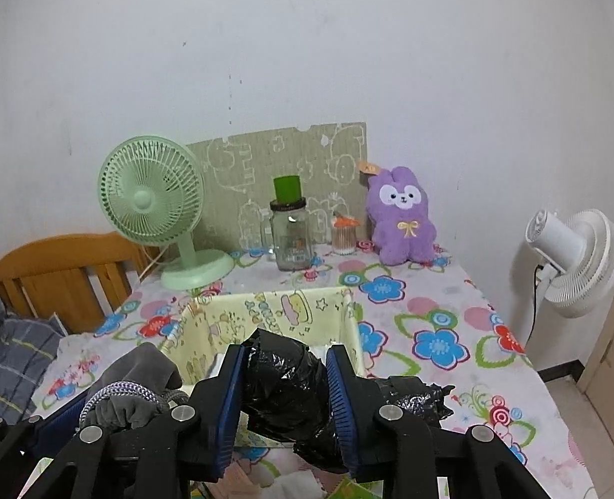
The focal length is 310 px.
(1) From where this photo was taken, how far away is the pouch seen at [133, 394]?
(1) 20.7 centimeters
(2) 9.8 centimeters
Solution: 2
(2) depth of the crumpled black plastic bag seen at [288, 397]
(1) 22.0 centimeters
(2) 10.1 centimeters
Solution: 2
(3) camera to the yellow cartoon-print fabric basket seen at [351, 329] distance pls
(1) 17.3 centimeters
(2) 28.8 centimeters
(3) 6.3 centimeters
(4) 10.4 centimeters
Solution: 2
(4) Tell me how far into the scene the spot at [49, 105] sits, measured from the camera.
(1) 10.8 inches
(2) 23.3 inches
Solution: 2
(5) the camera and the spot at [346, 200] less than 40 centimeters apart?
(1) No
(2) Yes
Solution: 1
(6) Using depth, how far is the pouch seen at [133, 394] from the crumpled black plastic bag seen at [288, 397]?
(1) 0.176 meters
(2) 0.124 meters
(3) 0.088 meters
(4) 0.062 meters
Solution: 4
